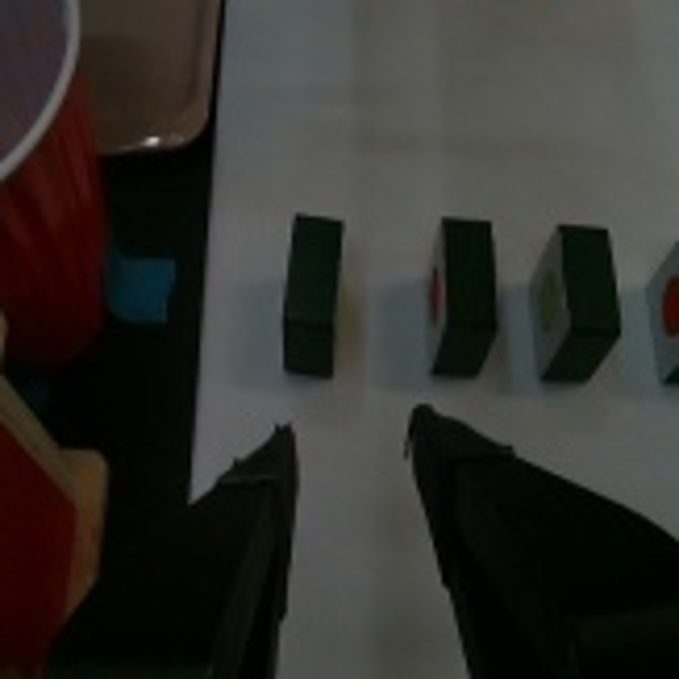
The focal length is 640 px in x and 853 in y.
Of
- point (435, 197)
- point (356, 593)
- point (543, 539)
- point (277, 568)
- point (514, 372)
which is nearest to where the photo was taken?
point (543, 539)

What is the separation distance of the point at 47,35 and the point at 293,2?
144 millimetres

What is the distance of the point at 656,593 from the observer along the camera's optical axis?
0.242 feet

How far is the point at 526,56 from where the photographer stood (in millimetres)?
322

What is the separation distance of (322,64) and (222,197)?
0.07 m

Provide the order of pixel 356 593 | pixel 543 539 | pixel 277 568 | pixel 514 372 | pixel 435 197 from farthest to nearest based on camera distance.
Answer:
1. pixel 435 197
2. pixel 514 372
3. pixel 356 593
4. pixel 277 568
5. pixel 543 539

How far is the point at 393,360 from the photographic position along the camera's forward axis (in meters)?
0.27

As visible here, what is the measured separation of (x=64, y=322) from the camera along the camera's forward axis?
0.24 meters

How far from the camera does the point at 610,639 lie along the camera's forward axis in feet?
0.23

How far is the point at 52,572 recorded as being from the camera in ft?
0.70

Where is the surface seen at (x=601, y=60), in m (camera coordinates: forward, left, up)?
(0.324, -0.132, 0.106)

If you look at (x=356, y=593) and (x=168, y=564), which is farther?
(x=356, y=593)

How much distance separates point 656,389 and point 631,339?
0.061 feet

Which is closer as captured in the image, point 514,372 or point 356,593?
point 356,593

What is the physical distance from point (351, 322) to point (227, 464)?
67 millimetres

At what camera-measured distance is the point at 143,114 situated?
30.3cm

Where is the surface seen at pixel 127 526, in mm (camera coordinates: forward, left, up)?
(241, 80, -53)

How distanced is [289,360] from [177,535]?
0.16m

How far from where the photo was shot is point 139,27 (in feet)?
1.06

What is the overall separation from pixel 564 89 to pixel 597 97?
0.054ft

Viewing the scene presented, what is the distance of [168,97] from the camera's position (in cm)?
30.7

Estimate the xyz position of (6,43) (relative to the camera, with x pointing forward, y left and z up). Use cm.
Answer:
(23.4, 12.2, 8.1)

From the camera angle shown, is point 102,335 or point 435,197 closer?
point 102,335
